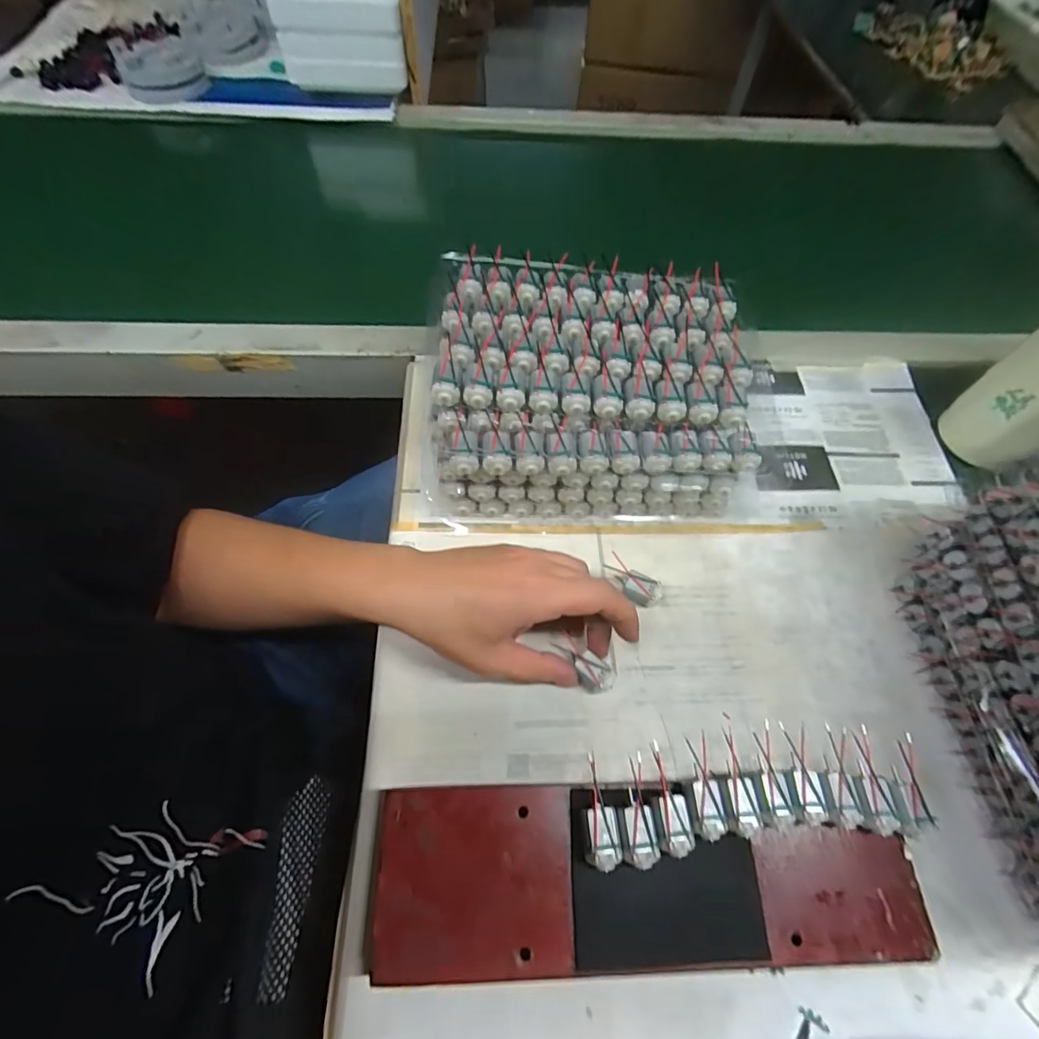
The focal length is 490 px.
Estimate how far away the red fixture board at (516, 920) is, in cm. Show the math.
Endpoints: (369, 894), (914, 867)
Real size ≈ 29.6 cm
Apparent size = √((914 − 369)² + (894 − 867)²) = 546 px
Distance from the camera = focal length × real size / apparent size = 490 × 29.6 / 546 = 26.6 cm
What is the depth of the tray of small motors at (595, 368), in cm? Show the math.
Endpoints: (431, 379), (752, 379)
Real size ≈ 25.8 cm
Apparent size = 752 − 431 = 321 px
Distance from the camera = focal length × real size / apparent size = 490 × 25.8 / 321 = 39.4 cm
